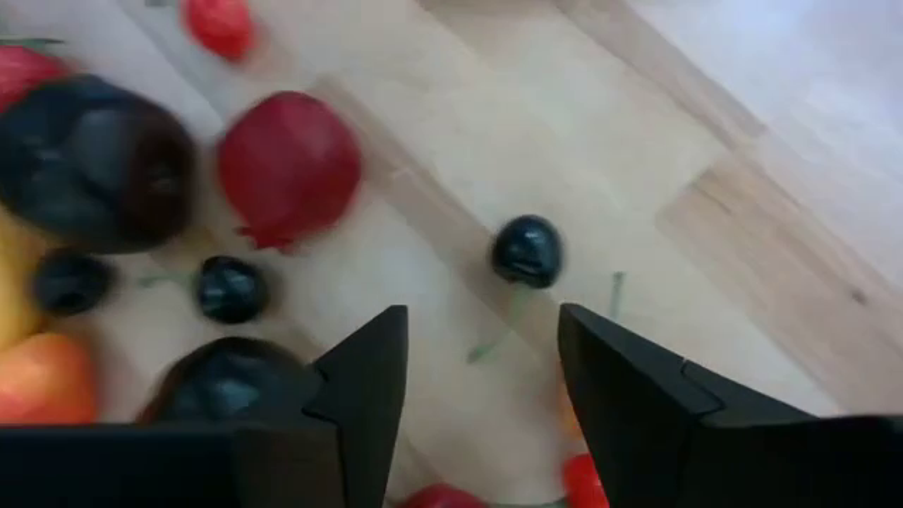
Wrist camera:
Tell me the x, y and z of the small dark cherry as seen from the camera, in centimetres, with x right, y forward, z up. (2.5, 14.7, 0.0)
